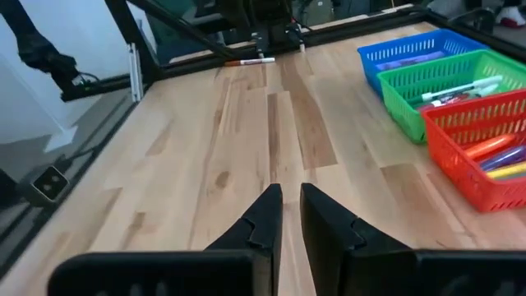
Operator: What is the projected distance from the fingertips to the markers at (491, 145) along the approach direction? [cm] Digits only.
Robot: 17.8
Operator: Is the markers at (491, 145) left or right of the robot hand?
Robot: right
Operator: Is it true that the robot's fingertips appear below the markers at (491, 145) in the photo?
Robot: yes
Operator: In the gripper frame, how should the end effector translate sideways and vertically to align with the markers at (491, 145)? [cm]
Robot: 23.3 to the right, 4.2 down
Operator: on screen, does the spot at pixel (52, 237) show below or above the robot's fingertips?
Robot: below
